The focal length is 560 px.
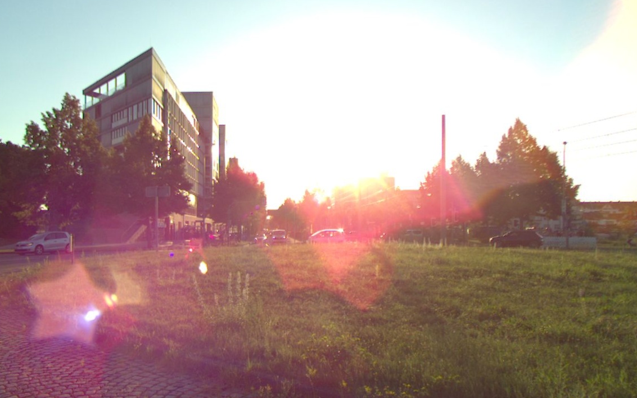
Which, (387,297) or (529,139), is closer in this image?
(387,297)

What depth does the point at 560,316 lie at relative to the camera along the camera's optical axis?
7.41 metres

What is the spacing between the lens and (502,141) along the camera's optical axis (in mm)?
75339

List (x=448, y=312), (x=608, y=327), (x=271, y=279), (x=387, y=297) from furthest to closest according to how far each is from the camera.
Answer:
(x=271, y=279)
(x=387, y=297)
(x=448, y=312)
(x=608, y=327)

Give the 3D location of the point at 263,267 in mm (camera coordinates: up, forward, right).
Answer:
(-1723, 14373, -1448)

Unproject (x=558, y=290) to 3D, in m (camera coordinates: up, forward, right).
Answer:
(-1.48, 9.98, 3.88)

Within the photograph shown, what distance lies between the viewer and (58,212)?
43.8 metres

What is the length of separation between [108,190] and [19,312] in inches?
1523

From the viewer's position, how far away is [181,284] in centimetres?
1101

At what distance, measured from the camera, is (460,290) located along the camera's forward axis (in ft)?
32.3

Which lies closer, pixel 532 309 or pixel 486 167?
pixel 532 309

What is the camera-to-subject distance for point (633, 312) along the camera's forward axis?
26.4 feet

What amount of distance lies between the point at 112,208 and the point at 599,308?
4412 cm

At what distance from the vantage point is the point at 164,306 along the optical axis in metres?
8.16

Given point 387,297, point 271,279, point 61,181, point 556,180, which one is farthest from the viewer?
point 556,180

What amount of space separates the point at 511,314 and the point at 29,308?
23.2 ft

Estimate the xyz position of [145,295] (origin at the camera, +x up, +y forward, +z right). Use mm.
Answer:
(-1604, 9224, -2942)

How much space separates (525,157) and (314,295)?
6869cm

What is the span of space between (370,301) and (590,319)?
2.89 metres

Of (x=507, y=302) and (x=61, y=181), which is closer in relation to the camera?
(x=507, y=302)

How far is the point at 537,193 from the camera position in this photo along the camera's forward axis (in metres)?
69.3

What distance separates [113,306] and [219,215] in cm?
7107

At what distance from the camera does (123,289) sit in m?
10.4
